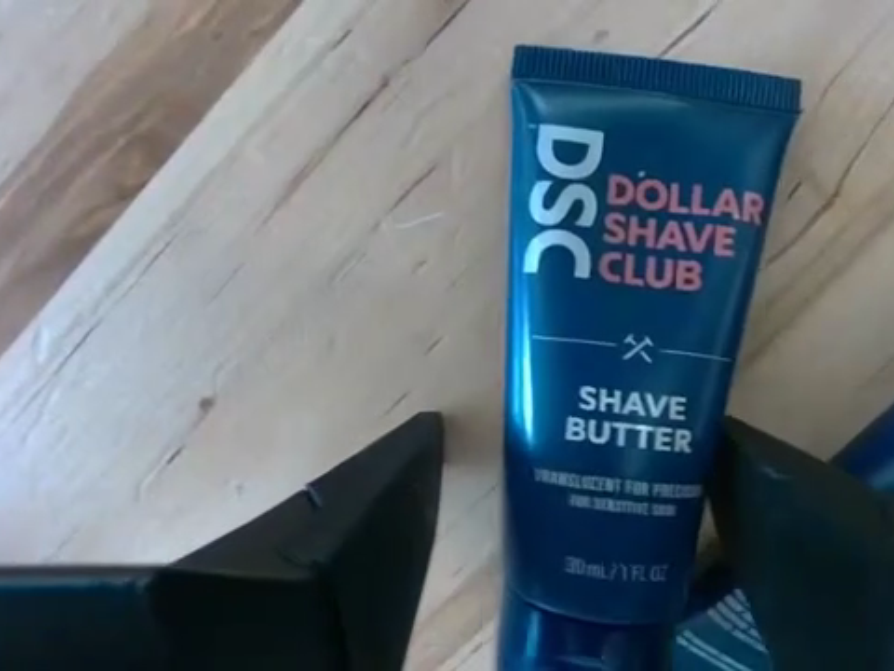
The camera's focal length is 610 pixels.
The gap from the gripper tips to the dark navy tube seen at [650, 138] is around 55mm.
